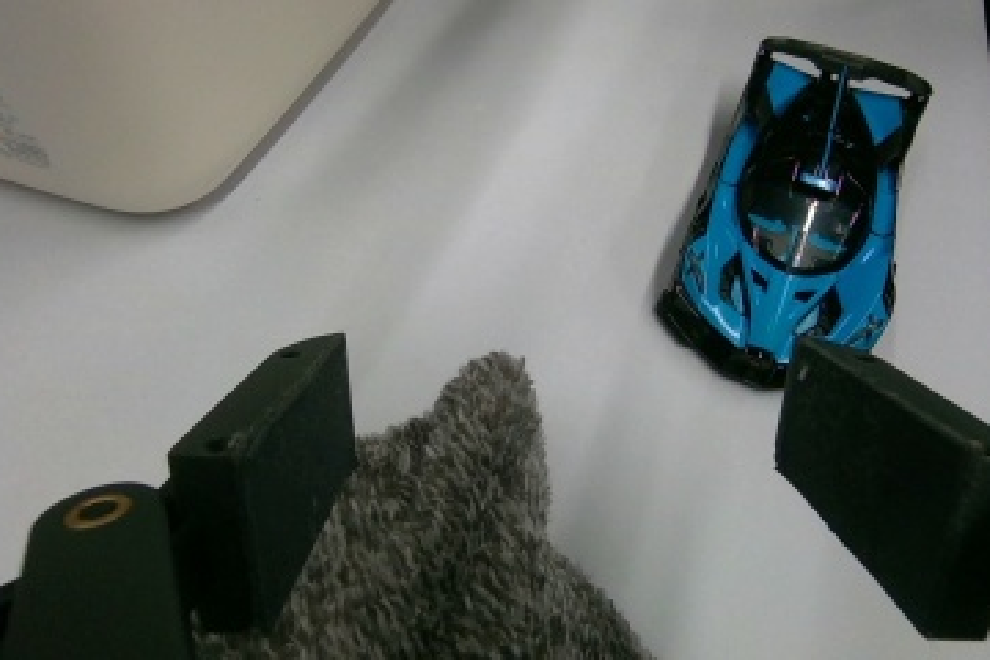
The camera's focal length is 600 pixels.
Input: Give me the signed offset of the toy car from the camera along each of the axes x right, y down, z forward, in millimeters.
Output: (85, -17, 190)
